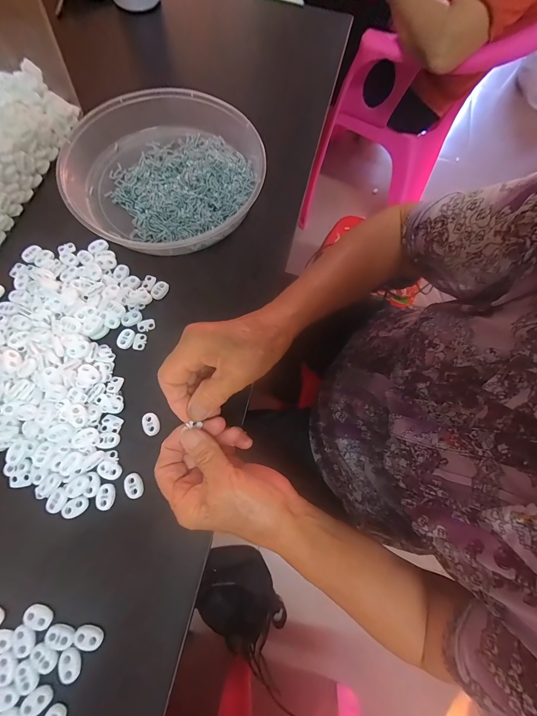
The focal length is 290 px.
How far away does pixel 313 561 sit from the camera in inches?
8.44

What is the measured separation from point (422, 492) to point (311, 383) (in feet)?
1.252

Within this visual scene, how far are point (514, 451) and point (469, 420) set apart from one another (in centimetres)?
4.5

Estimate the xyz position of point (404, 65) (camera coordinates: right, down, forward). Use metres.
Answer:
(0.331, -0.702, 0.717)

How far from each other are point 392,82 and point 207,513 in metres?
1.078

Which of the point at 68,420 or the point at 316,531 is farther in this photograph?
the point at 68,420

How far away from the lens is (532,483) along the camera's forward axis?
0.170 m

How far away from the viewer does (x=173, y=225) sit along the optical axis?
0.356 metres

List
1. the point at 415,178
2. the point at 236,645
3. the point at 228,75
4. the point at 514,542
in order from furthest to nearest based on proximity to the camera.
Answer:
the point at 415,178, the point at 236,645, the point at 228,75, the point at 514,542

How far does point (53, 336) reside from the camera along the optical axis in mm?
297

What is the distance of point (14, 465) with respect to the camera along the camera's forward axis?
0.881 ft

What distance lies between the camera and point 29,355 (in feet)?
0.954

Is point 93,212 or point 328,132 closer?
point 93,212

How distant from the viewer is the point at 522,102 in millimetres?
1593

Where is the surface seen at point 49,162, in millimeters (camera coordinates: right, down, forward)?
(-279, -248, 389)

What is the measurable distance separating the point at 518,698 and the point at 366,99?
1.192 metres

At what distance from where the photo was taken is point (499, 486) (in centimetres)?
19.0

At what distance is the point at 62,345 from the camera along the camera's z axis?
11.55 inches

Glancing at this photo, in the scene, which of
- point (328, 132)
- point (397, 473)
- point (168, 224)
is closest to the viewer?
point (397, 473)

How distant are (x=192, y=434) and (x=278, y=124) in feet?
2.784

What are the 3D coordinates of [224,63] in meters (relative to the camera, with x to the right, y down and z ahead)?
(-0.097, -0.648, 0.671)

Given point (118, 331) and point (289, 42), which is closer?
point (118, 331)

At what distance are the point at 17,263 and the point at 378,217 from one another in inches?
16.06
